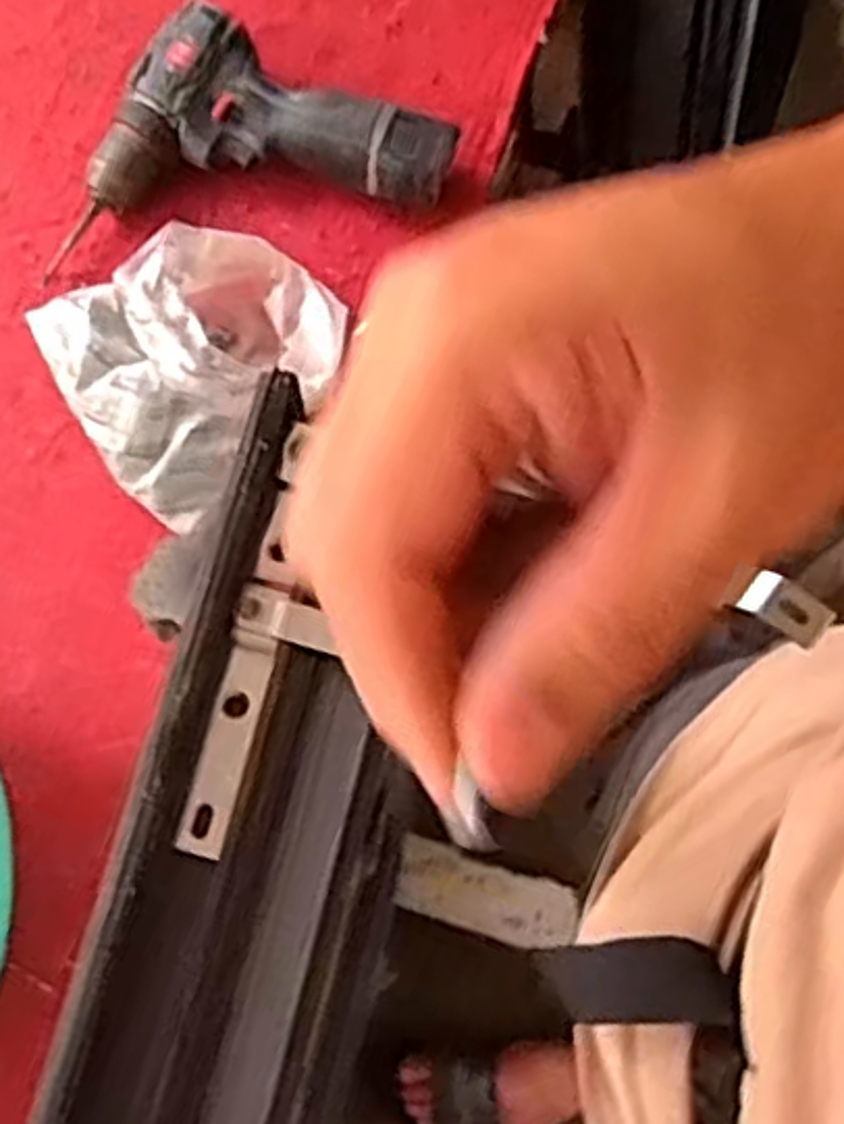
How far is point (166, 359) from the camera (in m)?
0.66
